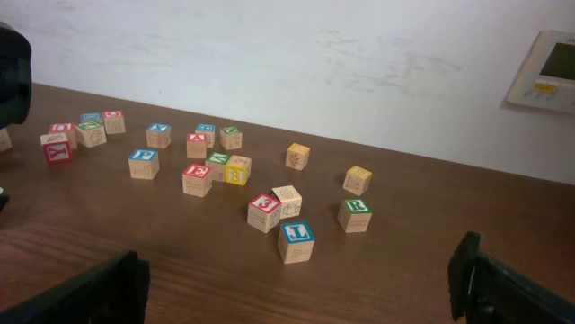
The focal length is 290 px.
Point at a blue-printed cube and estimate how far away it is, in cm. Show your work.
Position in the image: (142, 161)
Endpoints: (143, 149), (143, 178)
Size in pixels = 178 - 149 = 29 px
Actual size ≈ 4.0 cm
Distance from the camera = focal length × actual size / size in pixels = 290 × 4.0 / 29 = 40.0 cm
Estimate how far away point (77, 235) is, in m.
0.308
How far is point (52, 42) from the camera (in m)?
0.619
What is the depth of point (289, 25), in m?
0.532
